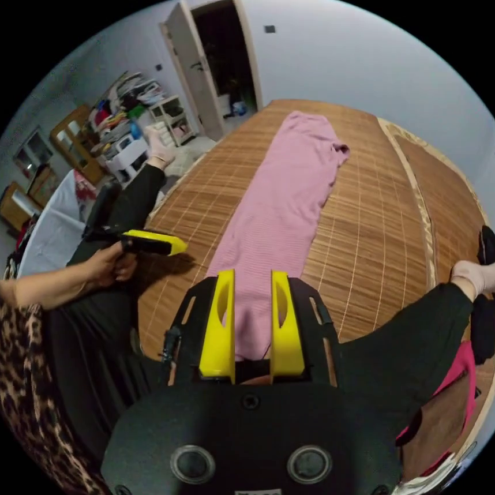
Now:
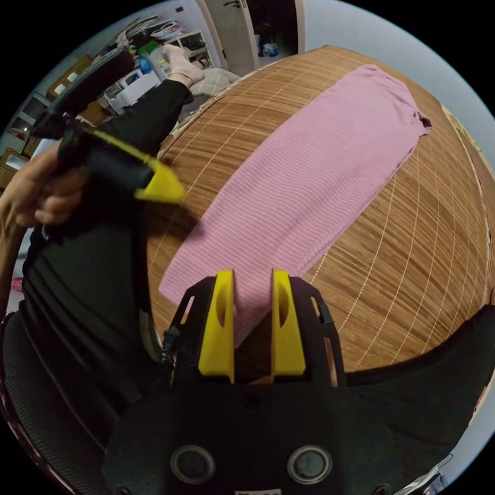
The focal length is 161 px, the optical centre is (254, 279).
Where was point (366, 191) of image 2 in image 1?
[254, 236]
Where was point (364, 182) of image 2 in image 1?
[253, 230]
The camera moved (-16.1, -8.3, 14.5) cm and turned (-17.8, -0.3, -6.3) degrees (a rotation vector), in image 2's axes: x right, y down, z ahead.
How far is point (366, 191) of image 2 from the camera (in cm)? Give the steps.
Match in image 1: (254, 236)
Lens distortion: too large to triangulate
Depth by eye: about 19.9 cm
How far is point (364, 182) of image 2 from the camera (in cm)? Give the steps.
Match in image 1: (253, 230)
Lens distortion: too large to triangulate
Depth by eye: about 19.9 cm
